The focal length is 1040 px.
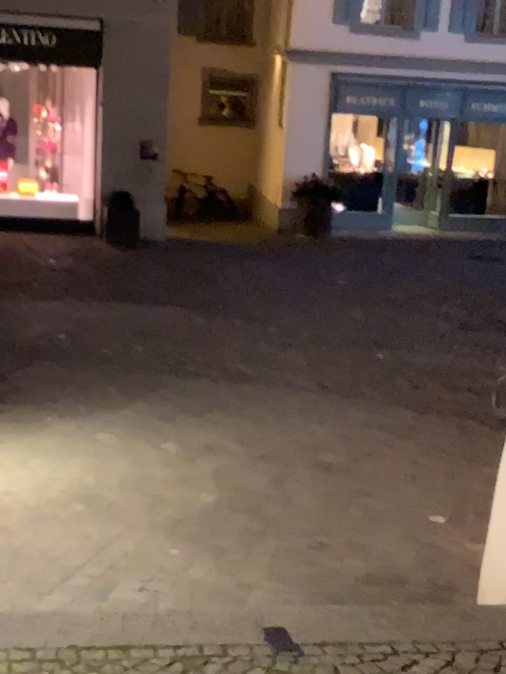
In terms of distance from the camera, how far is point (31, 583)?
4.08m

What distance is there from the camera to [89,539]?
456 cm

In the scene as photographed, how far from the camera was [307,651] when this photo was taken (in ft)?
9.49

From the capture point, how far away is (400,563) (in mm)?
4529

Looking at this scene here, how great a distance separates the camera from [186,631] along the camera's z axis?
2960 millimetres
